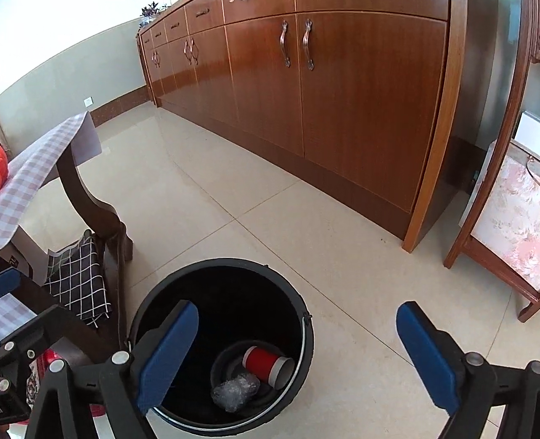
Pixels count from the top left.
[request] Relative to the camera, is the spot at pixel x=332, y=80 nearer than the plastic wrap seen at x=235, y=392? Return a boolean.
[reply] False
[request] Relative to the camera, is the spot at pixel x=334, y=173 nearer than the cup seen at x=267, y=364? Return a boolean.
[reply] False
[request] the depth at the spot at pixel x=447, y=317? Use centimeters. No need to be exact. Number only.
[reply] 46
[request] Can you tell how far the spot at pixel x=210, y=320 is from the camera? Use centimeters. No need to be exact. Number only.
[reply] 44
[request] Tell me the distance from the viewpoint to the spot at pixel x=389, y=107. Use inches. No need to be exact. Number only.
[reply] 18
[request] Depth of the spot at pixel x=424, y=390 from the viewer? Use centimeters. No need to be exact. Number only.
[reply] 36
